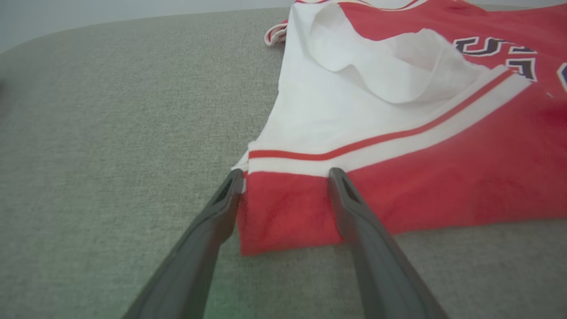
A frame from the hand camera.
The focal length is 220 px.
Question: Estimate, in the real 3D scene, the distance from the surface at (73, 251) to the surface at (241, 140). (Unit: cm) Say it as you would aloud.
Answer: Ten centimetres

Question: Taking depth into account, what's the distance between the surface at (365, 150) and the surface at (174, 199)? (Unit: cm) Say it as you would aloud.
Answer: Ten centimetres

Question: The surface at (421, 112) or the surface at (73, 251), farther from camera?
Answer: The surface at (421, 112)

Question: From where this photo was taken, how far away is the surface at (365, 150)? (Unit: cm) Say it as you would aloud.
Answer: Eleven centimetres

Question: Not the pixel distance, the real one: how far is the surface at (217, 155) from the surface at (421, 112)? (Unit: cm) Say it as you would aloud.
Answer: Twelve centimetres

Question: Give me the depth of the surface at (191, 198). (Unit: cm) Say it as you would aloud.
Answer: Ten centimetres

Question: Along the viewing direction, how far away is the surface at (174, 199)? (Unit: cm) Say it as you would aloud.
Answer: Ten centimetres

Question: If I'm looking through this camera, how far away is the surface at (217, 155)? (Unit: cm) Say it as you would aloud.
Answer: Twelve centimetres

